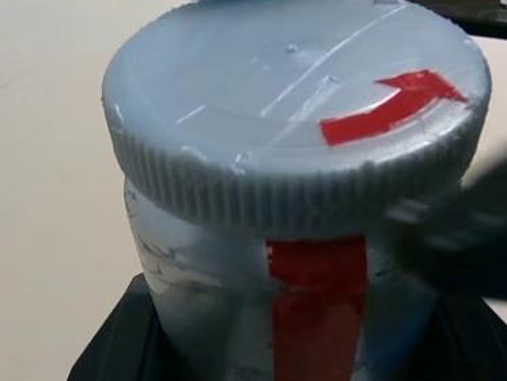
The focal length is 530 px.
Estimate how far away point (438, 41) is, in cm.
7.5
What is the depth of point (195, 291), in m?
0.077
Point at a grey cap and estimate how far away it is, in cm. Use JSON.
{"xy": [282, 113], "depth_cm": 6.6}
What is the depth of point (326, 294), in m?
0.071
